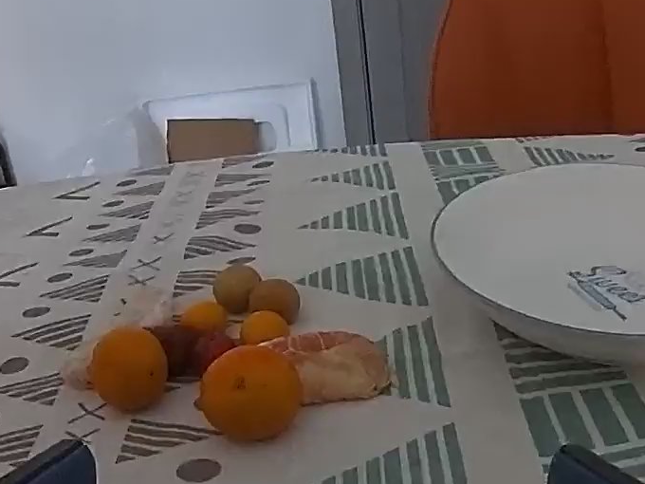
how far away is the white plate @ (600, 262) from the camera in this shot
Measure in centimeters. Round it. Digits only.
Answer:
39
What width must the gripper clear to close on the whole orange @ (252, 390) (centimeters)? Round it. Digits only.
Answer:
4
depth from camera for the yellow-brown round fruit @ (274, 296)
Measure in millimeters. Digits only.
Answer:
376
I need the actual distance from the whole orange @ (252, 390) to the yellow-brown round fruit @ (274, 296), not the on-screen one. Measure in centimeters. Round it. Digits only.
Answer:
10
